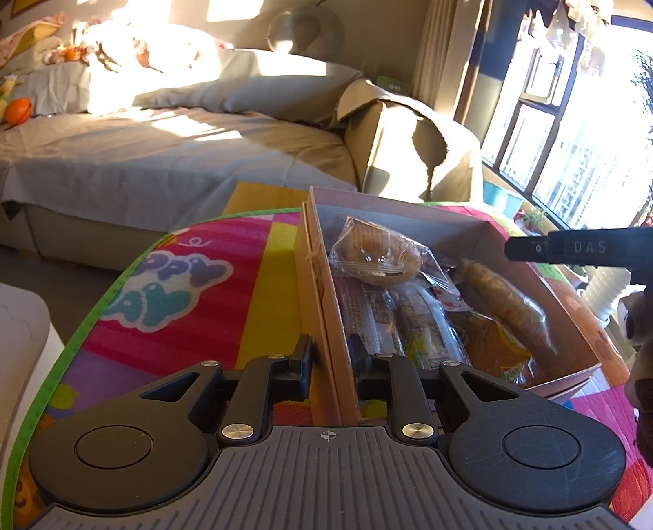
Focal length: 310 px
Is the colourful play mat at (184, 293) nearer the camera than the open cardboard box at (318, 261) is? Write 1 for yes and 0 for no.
0

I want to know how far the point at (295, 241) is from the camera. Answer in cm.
28.4 centimetres

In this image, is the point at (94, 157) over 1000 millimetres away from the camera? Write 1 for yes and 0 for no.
0

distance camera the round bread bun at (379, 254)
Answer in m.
0.192 metres

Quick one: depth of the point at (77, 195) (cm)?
60.6 centimetres

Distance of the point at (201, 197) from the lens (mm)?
655 millimetres

